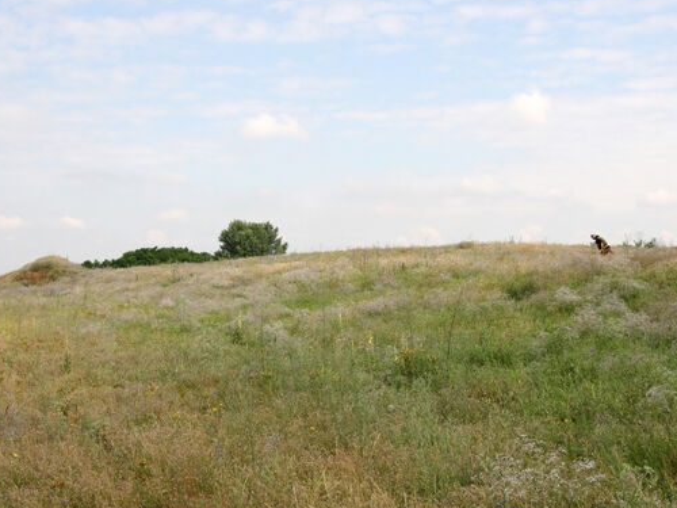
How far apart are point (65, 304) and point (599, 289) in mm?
18251

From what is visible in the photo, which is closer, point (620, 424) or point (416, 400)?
point (620, 424)

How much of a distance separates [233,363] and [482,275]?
9.31m

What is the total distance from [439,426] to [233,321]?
7.92m

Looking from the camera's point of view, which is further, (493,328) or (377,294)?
(377,294)

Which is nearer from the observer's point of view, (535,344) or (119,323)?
(535,344)

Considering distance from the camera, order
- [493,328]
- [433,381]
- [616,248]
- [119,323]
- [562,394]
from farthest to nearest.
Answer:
[616,248]
[119,323]
[493,328]
[433,381]
[562,394]

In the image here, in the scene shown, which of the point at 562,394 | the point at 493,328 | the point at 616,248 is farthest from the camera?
the point at 616,248

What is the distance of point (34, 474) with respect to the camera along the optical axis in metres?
4.89

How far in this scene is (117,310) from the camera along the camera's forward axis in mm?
17580

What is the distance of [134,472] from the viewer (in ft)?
15.8

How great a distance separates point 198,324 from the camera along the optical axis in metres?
13.3

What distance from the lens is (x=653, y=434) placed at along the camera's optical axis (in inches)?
182

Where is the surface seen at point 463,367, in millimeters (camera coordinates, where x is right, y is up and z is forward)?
(1760, -1599, 7440)

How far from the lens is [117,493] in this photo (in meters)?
4.40

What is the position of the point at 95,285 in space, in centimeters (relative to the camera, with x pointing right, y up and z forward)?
(-1269, -163, 2796)

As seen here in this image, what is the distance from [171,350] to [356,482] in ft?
24.0

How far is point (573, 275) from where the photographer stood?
1304cm

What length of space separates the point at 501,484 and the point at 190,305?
14.4m

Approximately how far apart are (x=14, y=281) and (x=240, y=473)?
117ft

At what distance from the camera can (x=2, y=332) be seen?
13197mm

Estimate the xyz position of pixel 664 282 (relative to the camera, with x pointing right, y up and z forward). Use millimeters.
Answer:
(6977, -612, 11272)

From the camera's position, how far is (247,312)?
48.0 ft
